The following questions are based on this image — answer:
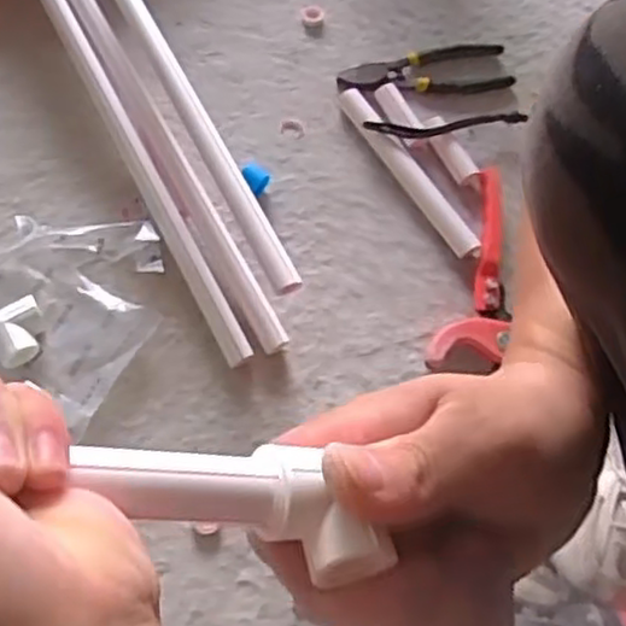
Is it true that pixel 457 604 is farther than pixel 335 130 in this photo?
No

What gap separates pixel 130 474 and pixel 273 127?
19.85 inches

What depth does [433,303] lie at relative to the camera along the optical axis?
2.218 feet

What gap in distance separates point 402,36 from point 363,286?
0.27 metres

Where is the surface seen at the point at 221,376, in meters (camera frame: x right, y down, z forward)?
(-0.071, 0.046, 0.621)

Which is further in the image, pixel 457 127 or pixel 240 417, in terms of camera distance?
pixel 457 127

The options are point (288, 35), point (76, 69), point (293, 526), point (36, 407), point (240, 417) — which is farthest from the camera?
point (288, 35)

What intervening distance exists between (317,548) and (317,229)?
1.388 feet

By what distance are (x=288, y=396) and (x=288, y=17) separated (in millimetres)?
372

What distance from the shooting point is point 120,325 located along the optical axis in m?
0.62

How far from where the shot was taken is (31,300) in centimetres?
59.3

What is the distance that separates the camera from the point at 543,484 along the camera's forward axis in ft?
1.02

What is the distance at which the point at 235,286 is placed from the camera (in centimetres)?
64.5

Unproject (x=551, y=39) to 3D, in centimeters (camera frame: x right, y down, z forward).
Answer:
(23.0, -26.7, 79.0)

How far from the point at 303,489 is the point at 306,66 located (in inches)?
21.54

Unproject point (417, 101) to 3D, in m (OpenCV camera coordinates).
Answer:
(0.094, -0.191, 0.726)

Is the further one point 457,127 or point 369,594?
point 457,127

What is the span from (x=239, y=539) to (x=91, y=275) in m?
0.22

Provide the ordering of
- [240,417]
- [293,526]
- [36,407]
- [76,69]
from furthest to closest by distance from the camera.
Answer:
[76,69], [240,417], [293,526], [36,407]

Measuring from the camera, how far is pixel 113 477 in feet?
0.82

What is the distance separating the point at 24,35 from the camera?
2.286 feet

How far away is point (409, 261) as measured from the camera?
0.68 meters

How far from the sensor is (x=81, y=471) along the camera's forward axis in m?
0.24
